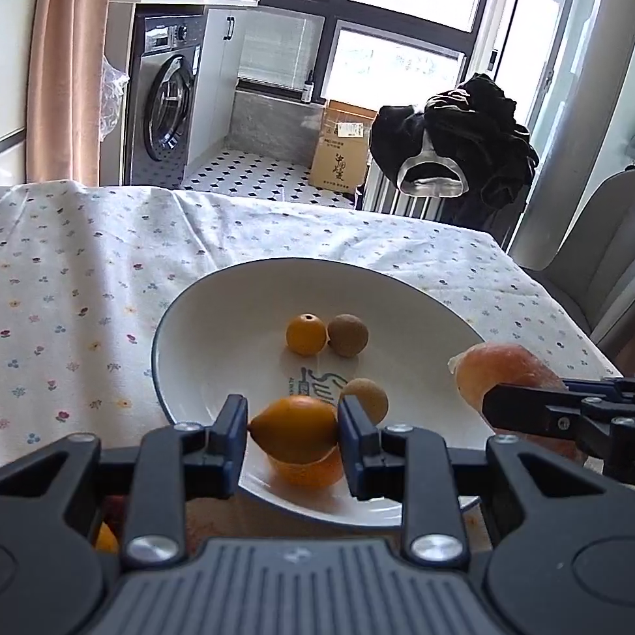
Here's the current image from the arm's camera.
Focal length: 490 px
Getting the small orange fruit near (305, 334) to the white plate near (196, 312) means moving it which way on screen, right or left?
left
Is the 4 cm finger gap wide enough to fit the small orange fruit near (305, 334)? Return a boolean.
true
